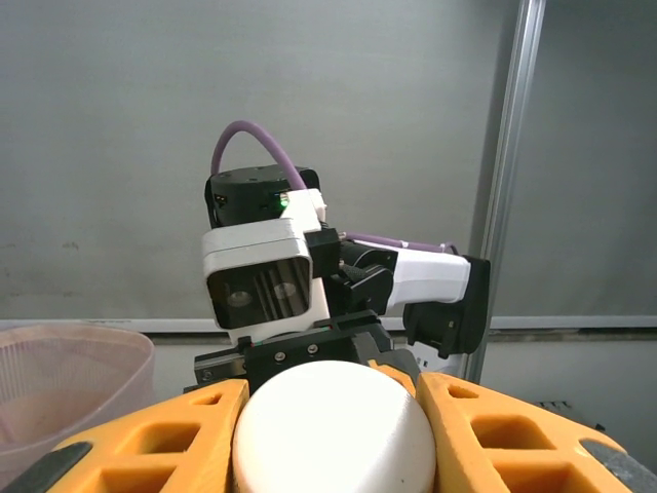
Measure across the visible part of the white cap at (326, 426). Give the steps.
True span ≈ 3.6 cm
Edge pixels: (237, 426), (429, 426)
Span in the image = 429 - 237 = 192 px
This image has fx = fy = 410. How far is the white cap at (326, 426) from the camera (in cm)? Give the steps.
Distance = focal length × true span / span in the image = 410 × 3.6 / 192 = 7.7 cm
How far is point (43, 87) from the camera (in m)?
0.689
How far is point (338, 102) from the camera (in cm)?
75.5
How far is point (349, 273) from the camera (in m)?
0.296
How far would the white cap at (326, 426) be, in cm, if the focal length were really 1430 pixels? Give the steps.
Distance = focal length × true span / span in the image = 1430 × 3.6 / 192 = 26.8 cm
